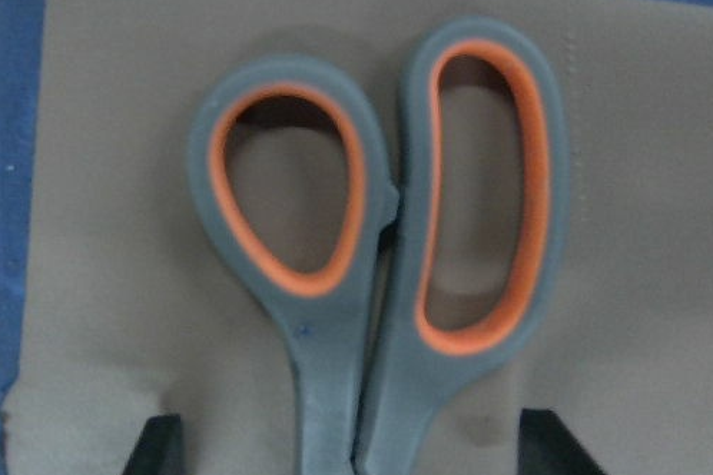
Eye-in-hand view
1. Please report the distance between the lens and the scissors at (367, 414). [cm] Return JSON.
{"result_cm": 14.2}
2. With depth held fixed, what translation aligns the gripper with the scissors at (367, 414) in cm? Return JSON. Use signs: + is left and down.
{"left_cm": -0.3, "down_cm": -1.3}
